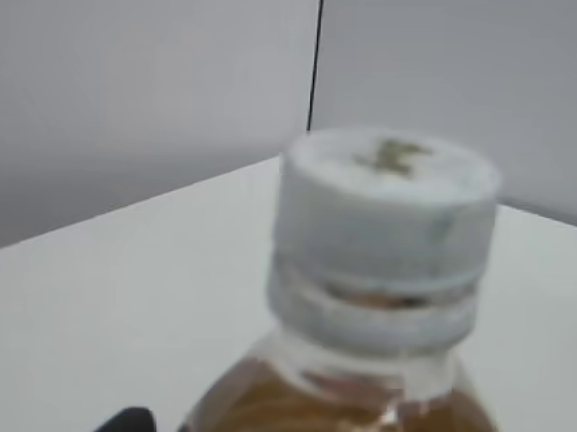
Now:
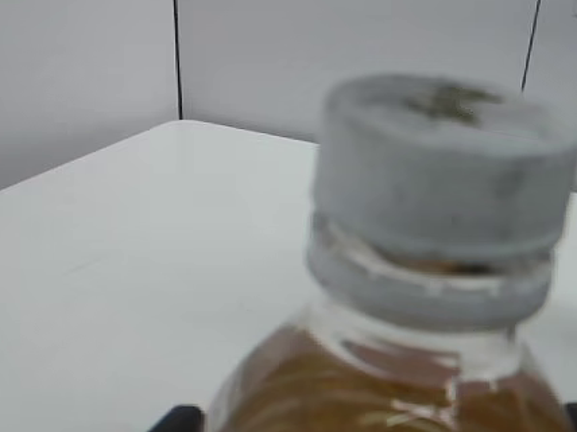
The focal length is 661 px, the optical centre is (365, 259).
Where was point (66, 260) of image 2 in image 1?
[198, 264]
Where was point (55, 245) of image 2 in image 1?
[189, 249]
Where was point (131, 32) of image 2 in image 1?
[275, 60]
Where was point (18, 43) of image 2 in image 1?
[177, 61]
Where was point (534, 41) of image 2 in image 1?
out of view
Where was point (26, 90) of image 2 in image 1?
[177, 104]
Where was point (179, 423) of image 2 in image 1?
on the gripper
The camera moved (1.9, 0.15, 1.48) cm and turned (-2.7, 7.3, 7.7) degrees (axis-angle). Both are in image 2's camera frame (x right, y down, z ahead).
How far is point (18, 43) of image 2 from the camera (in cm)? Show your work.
In image 1: (177, 61)
Lens distortion: small
Corrected for the turn = (177, 61) rotated by (2.7, -7.3, -7.7) degrees = (49, 51)
Parallax in x = 49 − 18 = 31 px
Pixels from centre = 49 − 365 = -316 px
Depth = (focal length × move right − pixels from centre × move ahead) ÷ parallax = (661 × 1.9 − (-316) × 1.48) ÷ 31 = (1255.9 − (-467.68)) ÷ 31 = 1723.58 ÷ 31 = 55.6 cm
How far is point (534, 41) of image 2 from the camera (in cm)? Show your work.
In image 1: out of view, so can't triangulate
Estimated depth ≈ 59.6 cm
